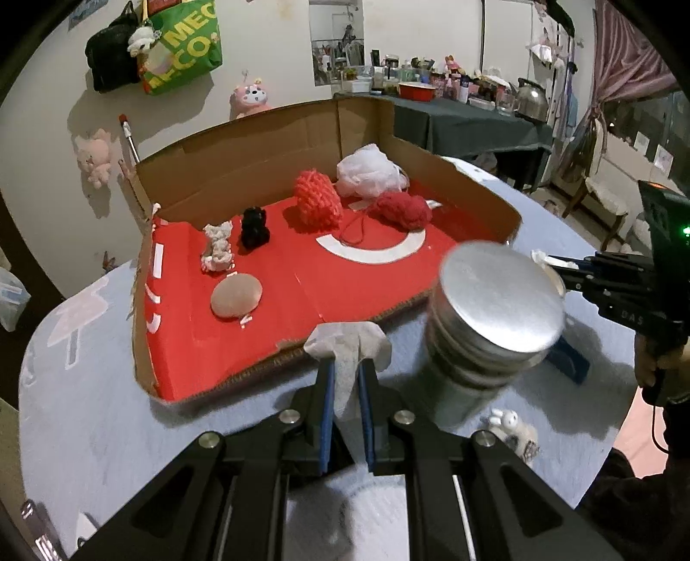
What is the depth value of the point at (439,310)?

9.4 centimeters

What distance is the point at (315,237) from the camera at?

29.8 centimeters

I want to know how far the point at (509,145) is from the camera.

93.4 centimeters

